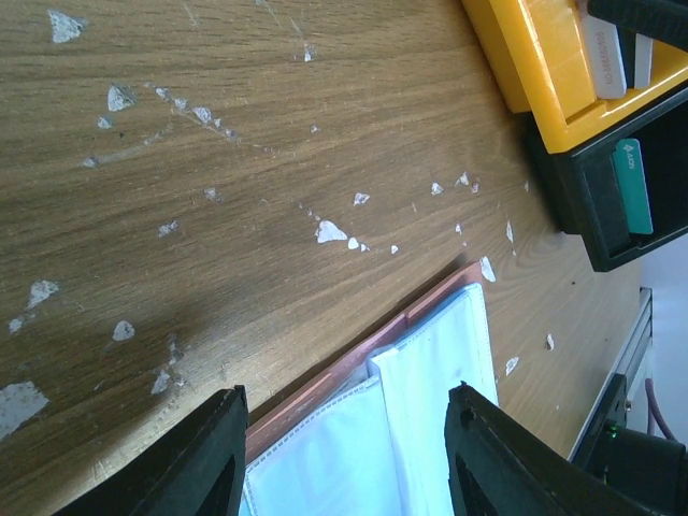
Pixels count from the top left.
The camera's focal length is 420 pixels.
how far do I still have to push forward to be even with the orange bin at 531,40 about 12.6 centimetres
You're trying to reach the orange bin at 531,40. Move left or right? right
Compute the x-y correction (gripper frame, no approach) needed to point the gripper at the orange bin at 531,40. right by 7.8 centimetres, up by 8.1 centimetres
